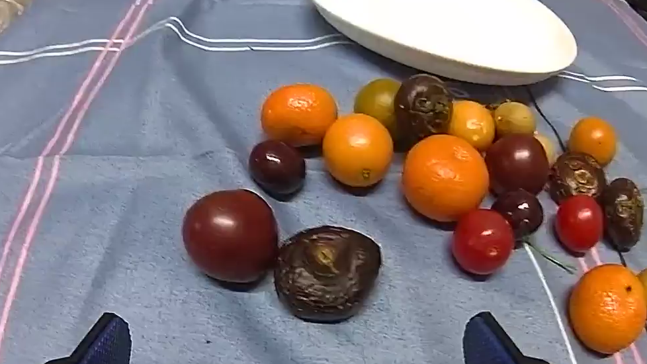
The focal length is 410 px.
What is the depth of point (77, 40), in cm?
31.8
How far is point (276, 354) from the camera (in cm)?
15.8
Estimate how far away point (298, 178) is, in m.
0.201
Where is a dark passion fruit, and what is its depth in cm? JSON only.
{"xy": [327, 270], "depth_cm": 16.3}
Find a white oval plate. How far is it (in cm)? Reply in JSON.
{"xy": [437, 16], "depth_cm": 34.7}
